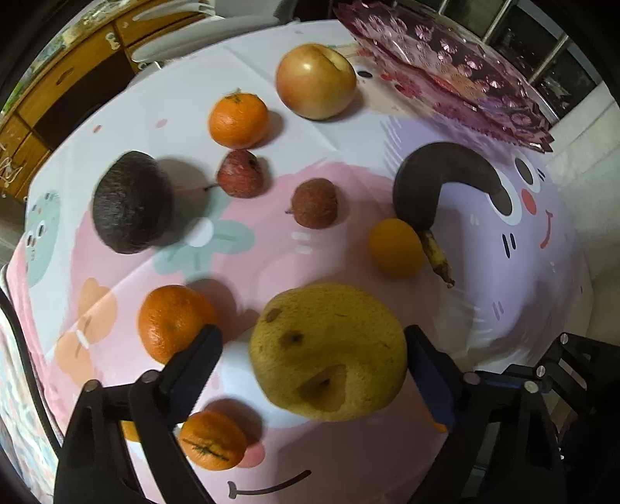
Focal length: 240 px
Compare the depth of the apple seen at <316, 85> and the small tangerine seen at <213, 440>. Which is farther?
apple
Depth order question: does the black banana seen at <442, 175> come after the dark avocado seen at <132, 202> going away from the camera? True or false?
True.
How far is the big yellow pear seen at <329, 353> from me, looking through this camera? Report lengths in meters. Number only.
0.082
distance the apple seen at <316, 85> and the small yellow citrus seen at <395, 246>
Report lengths in meters. Number only.
0.119
